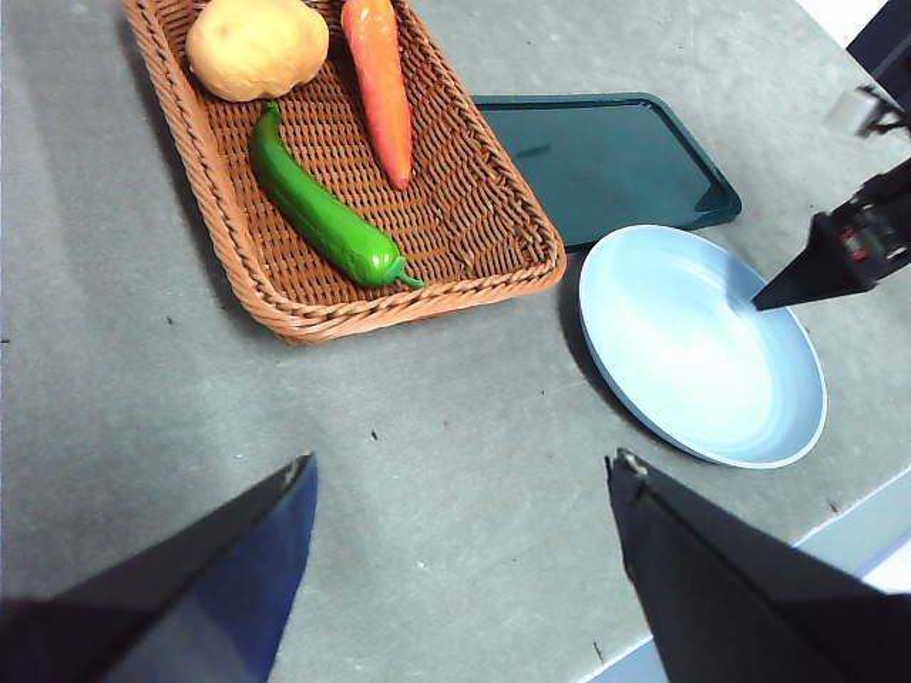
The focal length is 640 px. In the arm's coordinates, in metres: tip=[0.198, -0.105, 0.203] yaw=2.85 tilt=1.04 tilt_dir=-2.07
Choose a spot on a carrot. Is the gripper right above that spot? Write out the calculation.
Carrot: pixel (380, 88)
Where the gripper would land: (318, 661)
Offset right in the image ≈ -0.014 m (as if seen from straight overhead; perspective puts the point's pixel right of the landing spot)
Offset up in the image ≈ 0.334 m
Image right, in the arm's axes = (cos(yaw), sin(yaw)) = (cos(2.85), sin(2.85)) = (-0.958, 0.287)
Image up, in the arm's axes = (-sin(yaw), cos(yaw)) = (-0.287, -0.958)
Move = offset right * image right + offset up * image up = -0.014 * (-0.958, 0.287) + 0.334 * (-0.287, -0.958) = (-0.082, -0.324) m
Goal = tip + move = (0.198, -0.105) + (-0.082, -0.324) = (0.116, -0.429) m
Distance to move = sqrt((-0.082)^2 + (-0.324)^2) = 0.334 m
Lined up (within 0.02 m)? 0.334 >= 0.02, so no
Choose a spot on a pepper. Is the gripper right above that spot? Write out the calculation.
Pepper: pixel (323, 214)
Where the gripper would land: (318, 661)
Offset right in the image ≈ -0.035 m
Offset up in the image ≈ 0.216 m
Image right, in the arm's axes = (cos(yaw), sin(yaw)) = (cos(2.85), sin(2.85)) = (-0.958, 0.287)
Image up, in the arm's axes = (-sin(yaw), cos(yaw)) = (-0.287, -0.958)
Move = offset right * image right + offset up * image up = -0.035 * (-0.958, 0.287) + 0.216 * (-0.287, -0.958) = (-0.028, -0.217) m
Goal = tip + move = (0.198, -0.105) + (-0.028, -0.217) = (0.170, -0.322) m
Distance to move = sqrt((-0.028)^2 + (-0.217)^2) = 0.219 m
Lined up (within 0.02 m)? 0.219 >= 0.02, so no
